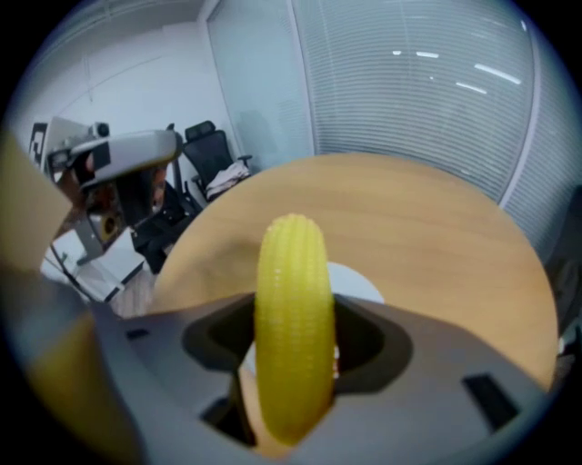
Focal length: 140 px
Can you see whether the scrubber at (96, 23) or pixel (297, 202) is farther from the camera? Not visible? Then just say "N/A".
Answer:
N/A
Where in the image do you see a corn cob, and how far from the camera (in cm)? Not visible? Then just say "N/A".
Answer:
(294, 318), 7 cm
